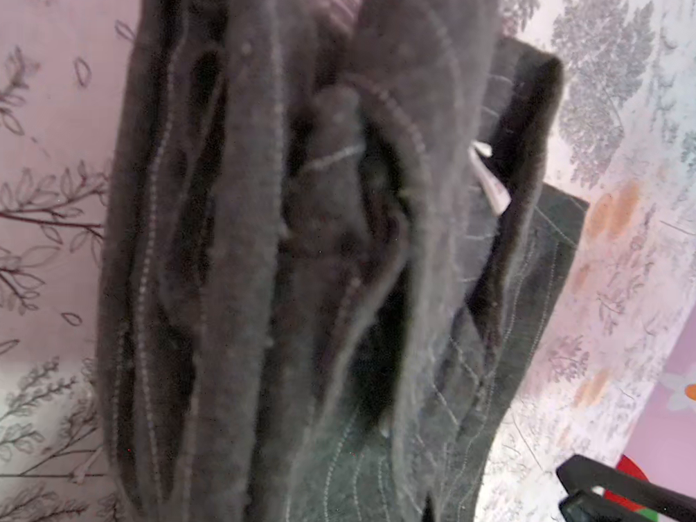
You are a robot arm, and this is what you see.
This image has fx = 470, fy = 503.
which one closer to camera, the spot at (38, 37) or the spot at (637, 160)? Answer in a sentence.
For the spot at (38, 37) versus the spot at (637, 160), closer to the camera is the spot at (38, 37).
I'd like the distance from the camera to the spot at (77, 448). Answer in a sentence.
The camera is separated from the spot at (77, 448) by 11.2 cm.
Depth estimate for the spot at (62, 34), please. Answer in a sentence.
The picture puts the spot at (62, 34) at a depth of 8.1 cm.
